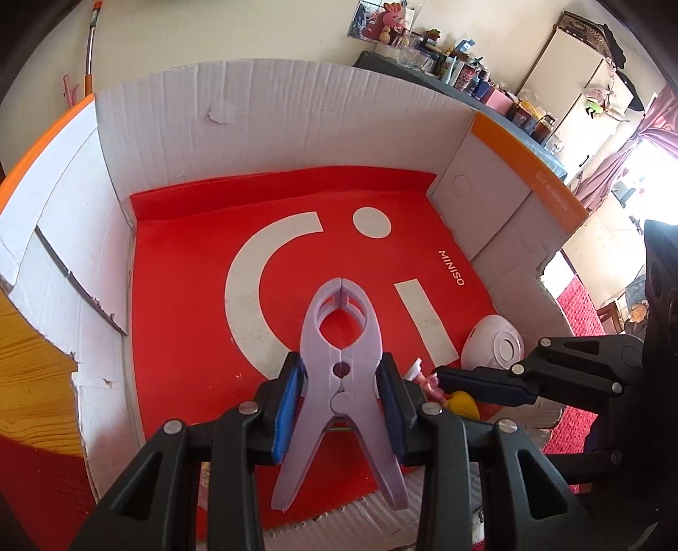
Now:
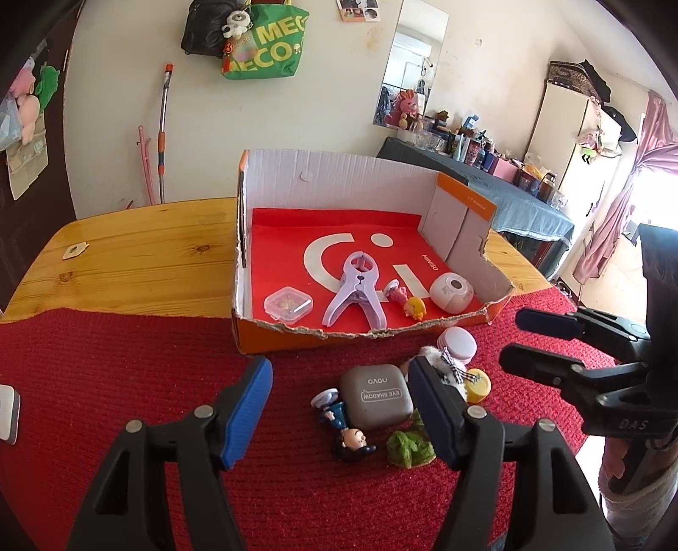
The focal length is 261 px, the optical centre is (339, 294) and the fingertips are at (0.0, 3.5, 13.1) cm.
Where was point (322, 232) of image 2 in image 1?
[263, 218]
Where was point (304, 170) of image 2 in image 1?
[216, 101]
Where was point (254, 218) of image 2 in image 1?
[135, 213]
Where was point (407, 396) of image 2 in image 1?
out of view
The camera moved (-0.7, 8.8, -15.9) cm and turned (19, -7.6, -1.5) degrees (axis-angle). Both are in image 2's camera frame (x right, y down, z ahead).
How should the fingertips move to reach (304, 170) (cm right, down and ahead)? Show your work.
In image 1: (216, 101)
Lens distortion: too large to triangulate
Depth by eye: about 30.3 cm
Right of the camera: about -4.4 cm
Down from the camera: about -15.8 cm
From the fingertips = (right, down, depth) - fingertips = (-4.4, -15.8, 30.3) - (0.0, 3.5, 13.1) = (-4.4, -19.3, 17.2) cm
Between the fingers? no
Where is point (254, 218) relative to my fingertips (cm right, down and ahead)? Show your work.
In image 1: (135, 213)
Lens distortion: too large to triangulate
Depth by eye: about 32.0 cm
Right of the camera: about -11.2 cm
Down from the camera: about -10.0 cm
From the fingertips = (right, down, depth) - fingertips = (-11.2, -10.0, 32.0) - (0.0, 3.5, 13.1) = (-11.2, -13.5, 18.9) cm
Between the fingers? no
